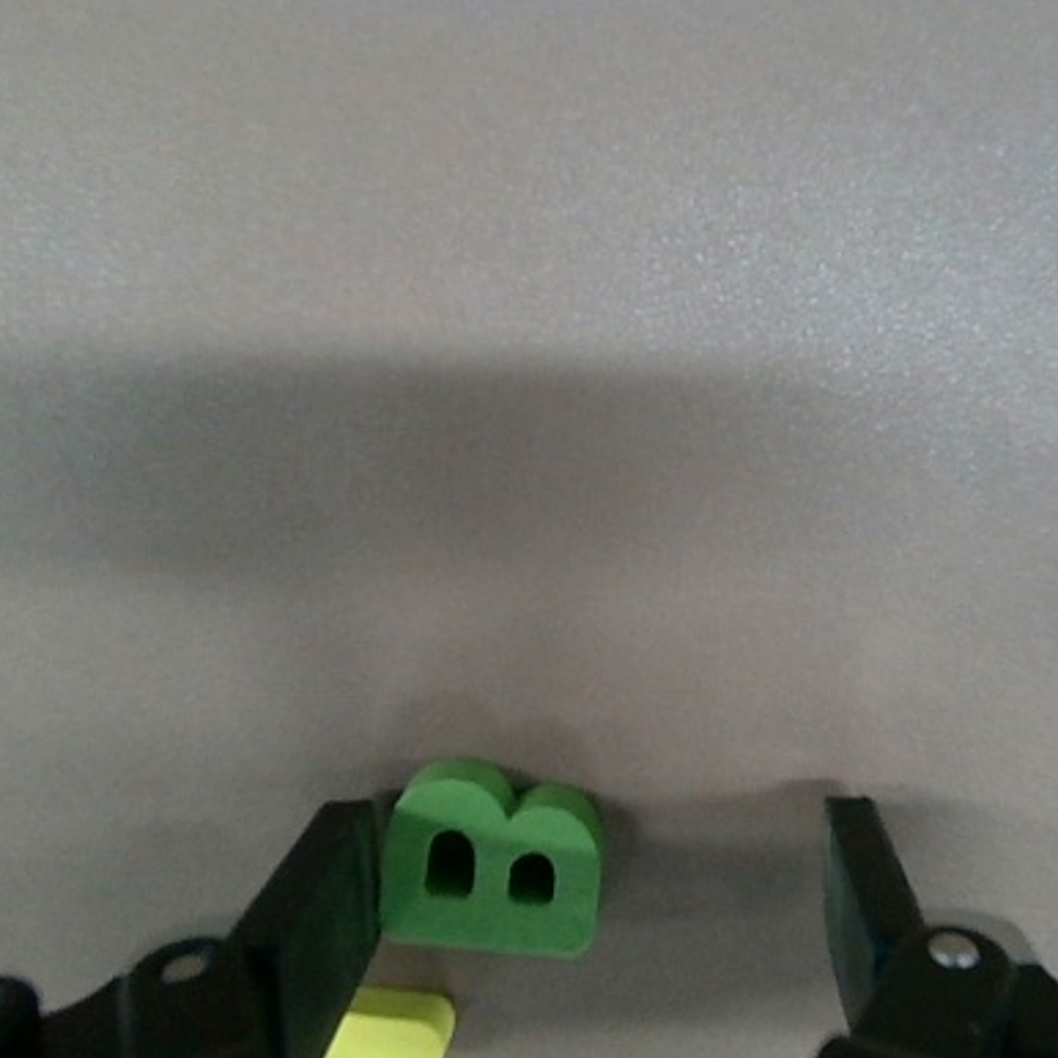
Operator: The green letter at <494, 856> — how wide is it in reality?
Robot: around 0.031 meters
Operator: How far is the yellow letter at <382, 1051> from me, looking through this camera?
Robot: around 0.152 meters
